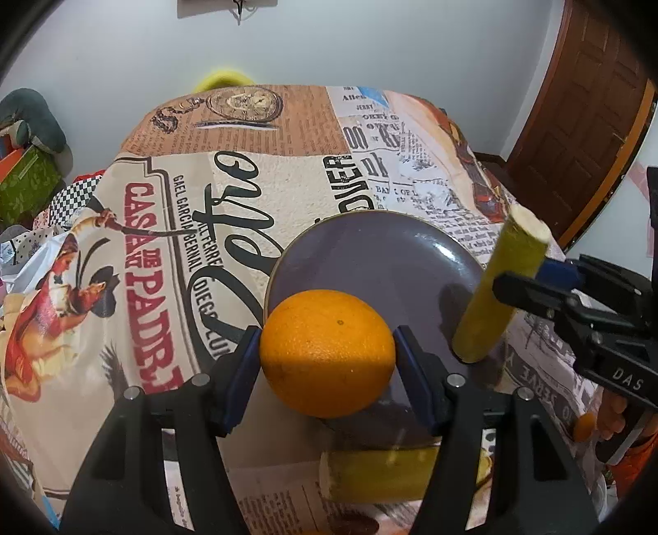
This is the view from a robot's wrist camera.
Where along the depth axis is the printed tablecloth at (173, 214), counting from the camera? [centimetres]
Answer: 23.1 cm.
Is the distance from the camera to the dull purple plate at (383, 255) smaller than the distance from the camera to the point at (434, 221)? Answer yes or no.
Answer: Yes.
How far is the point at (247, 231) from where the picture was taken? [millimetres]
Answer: 233 mm.
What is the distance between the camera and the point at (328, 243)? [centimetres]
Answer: 20.4 cm.
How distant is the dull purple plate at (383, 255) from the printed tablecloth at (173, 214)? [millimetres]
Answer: 219 mm.
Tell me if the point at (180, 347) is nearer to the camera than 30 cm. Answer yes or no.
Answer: Yes.
